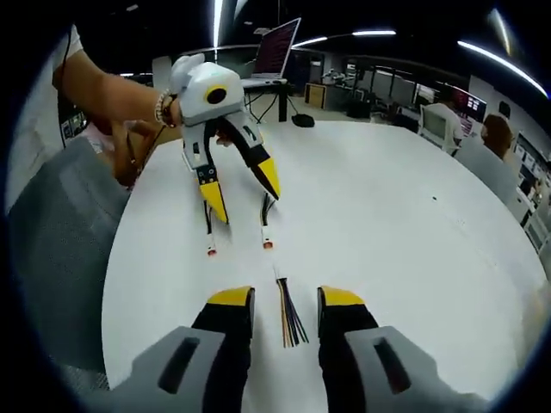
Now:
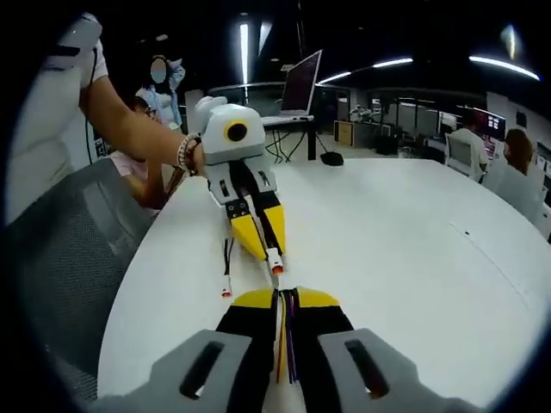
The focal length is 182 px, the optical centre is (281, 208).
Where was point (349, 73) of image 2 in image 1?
[326, 38]
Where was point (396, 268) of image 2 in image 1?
[367, 225]
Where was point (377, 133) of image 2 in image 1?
[350, 98]
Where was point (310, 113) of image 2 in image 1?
[283, 76]
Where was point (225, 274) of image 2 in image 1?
[209, 233]
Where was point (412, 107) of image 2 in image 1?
[389, 76]
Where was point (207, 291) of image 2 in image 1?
[194, 255]
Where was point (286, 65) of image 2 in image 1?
[260, 28]
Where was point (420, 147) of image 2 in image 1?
[393, 114]
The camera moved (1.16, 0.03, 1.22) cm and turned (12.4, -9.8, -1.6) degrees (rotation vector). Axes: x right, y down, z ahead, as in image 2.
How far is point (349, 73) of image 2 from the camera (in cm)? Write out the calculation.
In image 1: (326, 38)
Lens distortion: too large to triangulate
Estimated depth: about 420.6 cm
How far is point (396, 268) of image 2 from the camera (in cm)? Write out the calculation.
In image 1: (367, 225)
Lens distortion: too large to triangulate
Estimated depth: about 18.6 cm
